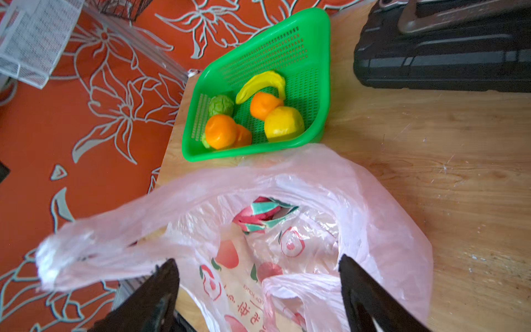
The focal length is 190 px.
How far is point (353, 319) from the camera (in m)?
0.081
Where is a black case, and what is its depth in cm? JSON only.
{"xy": [474, 56], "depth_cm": 21.3}
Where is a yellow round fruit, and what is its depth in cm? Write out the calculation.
Location: (284, 122)
Endpoints: (264, 126), (303, 120)
Size in the image = sqrt((303 - 264)**2 + (126 - 120)**2) = 39 px
Physical size ~ 7.3 cm
Distance = focal length * physical size / size in the image = 190 * 7.3 / 39 = 35.6 cm
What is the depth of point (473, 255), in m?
0.215
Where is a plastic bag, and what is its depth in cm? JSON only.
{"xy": [358, 223], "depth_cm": 20.5}
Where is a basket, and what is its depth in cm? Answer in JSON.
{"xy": [290, 50], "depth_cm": 42.0}
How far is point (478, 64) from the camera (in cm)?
21.4
